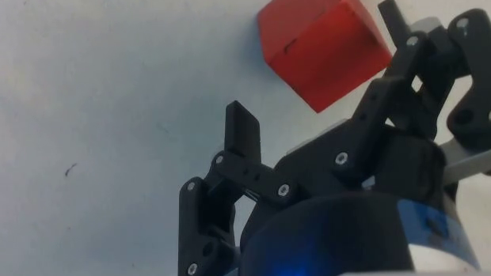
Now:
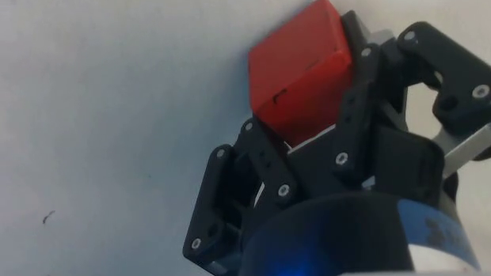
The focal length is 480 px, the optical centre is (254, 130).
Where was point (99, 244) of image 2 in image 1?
[117, 198]
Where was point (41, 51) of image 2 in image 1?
[67, 5]
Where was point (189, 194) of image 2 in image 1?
[203, 151]
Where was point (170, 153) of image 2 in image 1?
[186, 109]
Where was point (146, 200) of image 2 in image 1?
[162, 155]
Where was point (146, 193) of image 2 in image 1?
[163, 148]
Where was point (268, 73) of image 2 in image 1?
[282, 28]
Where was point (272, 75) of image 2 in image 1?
[285, 29]
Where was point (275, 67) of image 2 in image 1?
[288, 22]
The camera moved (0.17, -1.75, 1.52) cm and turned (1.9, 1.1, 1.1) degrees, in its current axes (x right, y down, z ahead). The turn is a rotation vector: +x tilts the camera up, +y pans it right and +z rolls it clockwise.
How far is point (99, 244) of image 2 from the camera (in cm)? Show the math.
Match in image 1: (117, 198)
Lens distortion: small
Without the rotation = (117, 198) rotated by (-1.9, -1.1, -1.1) degrees = (108, 217)
Parallax in y = 217 - 244 = -27 px
Pixels from centre = 217 - 130 = 87 px
Depth = (focal length * move down - pixels from centre * move ahead) / parallax = (480 * (-1.75) - 87 * 1.52) / (-27) = (-840 - 132.24) / (-27) = -972.24 / (-27) = 36.0 cm
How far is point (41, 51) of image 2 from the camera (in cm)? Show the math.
Match in image 1: (67, 5)
Lens distortion: small
Without the rotation = (67, 5) rotated by (-1.9, -1.1, -1.1) degrees = (56, 25)
Parallax in y = 25 - 51 = -26 px
Pixels from centre = 25 - 130 = -105 px
Depth = (focal length * move down - pixels from centre * move ahead) / parallax = (480 * (-1.75) - (-105) * 1.52) / (-26) = (-840 - (-159.6)) / (-26) = -680.4 / (-26) = 26.2 cm
